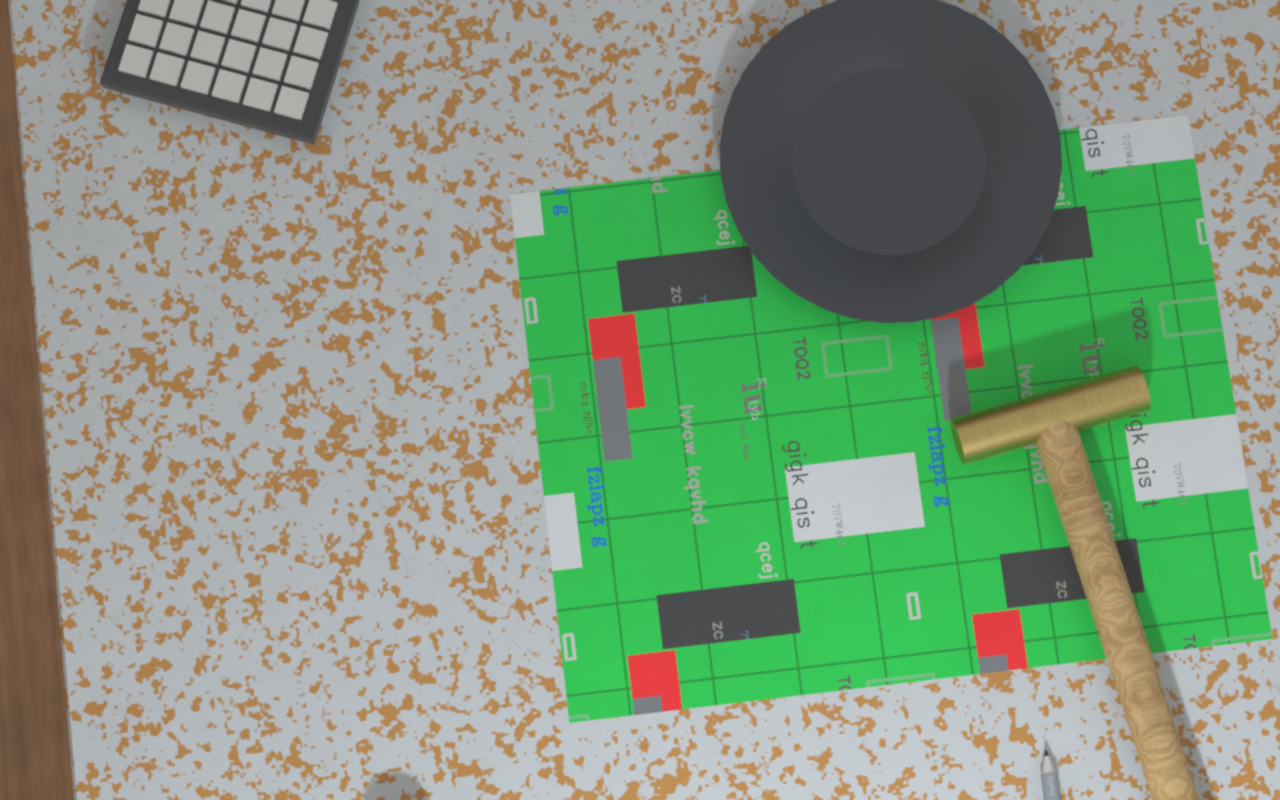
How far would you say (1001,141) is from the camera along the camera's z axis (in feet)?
5.33

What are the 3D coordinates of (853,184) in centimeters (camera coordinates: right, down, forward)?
(12.4, -12.5, 162.3)

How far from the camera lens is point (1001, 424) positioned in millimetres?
1573

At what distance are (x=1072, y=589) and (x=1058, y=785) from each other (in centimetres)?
11.1

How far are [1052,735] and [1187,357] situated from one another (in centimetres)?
23.1

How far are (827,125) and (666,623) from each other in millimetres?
305

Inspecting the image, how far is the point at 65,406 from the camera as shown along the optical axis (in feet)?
5.28

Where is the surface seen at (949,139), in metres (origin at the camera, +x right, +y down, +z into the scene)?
(0.180, -0.151, 1.628)

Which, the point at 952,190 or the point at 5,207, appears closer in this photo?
the point at 952,190

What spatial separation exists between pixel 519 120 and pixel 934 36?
0.811 feet

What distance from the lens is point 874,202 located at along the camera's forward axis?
1.62m

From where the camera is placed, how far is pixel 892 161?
1.63 m

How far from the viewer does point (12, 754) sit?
241.2 cm

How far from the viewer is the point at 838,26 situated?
163.3 centimetres

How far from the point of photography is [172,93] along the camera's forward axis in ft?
5.34

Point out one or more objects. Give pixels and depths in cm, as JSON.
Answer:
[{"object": "hammer", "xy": [1093, 546], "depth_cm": 156.0}]

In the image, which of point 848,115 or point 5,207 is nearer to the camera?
point 848,115
